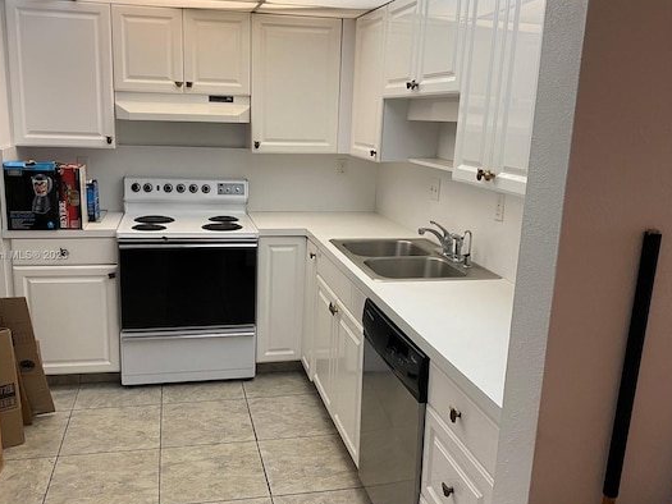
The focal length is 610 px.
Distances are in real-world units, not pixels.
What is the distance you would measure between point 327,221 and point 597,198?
2641mm

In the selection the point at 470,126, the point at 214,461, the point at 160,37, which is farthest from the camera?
the point at 160,37

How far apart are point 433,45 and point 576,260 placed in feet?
5.39

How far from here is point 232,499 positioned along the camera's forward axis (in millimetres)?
2421

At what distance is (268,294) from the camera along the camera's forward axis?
134 inches

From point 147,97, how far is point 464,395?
8.28 ft

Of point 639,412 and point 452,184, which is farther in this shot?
point 452,184

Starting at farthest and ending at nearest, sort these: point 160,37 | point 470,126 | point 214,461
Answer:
1. point 160,37
2. point 214,461
3. point 470,126

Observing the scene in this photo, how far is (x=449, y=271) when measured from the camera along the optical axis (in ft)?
8.79

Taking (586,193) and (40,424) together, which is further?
(40,424)

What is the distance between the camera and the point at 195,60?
10.8 feet

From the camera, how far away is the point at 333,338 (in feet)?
9.29

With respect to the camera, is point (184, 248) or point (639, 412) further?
point (184, 248)

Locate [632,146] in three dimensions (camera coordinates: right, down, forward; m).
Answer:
(0.49, -0.18, 1.03)

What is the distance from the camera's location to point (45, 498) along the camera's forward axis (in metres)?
2.36

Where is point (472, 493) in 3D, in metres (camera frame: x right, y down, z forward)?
(0.34, 0.60, 1.52)

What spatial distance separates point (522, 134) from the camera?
1.84m

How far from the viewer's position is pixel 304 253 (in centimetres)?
339

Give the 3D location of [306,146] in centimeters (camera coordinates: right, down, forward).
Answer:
(-17, -62, 355)

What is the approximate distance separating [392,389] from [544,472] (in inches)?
35.7

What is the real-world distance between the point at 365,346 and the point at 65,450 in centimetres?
149

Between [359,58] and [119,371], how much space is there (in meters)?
2.20

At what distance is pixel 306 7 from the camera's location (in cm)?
311
